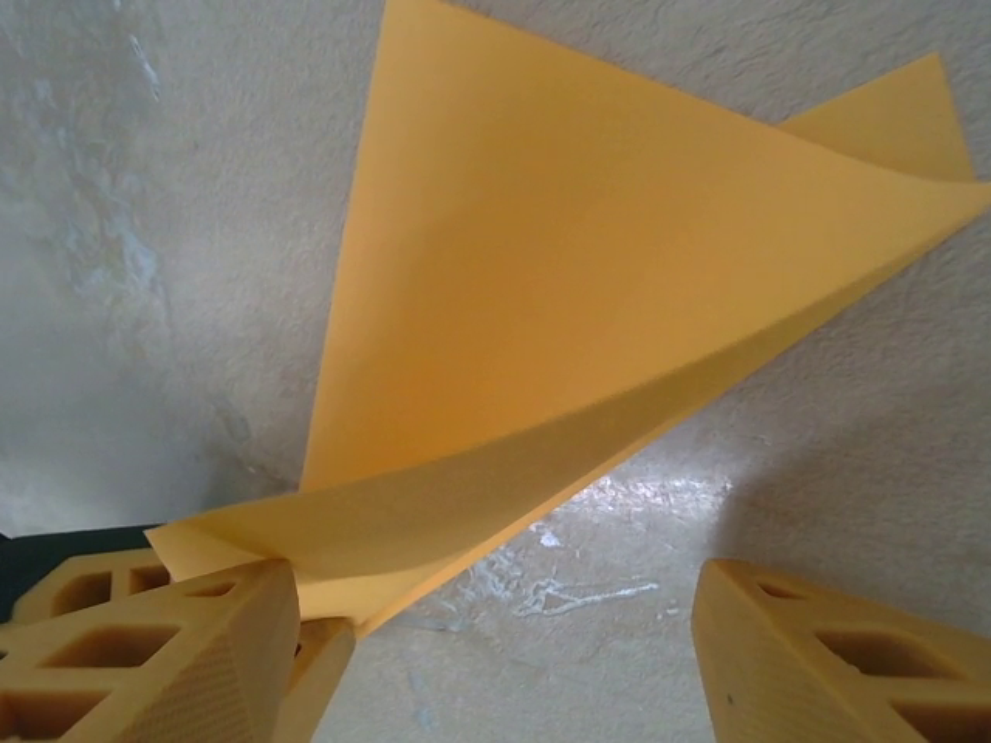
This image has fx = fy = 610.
Distance the end effector must still advance to draw even with the paper located at column 582, row 246?
Around 18 millimetres forward.
If I wanted my jaws lined up with the paper located at column 582, row 246, how far would I slide sideways?
I'd say 12 millimetres right.
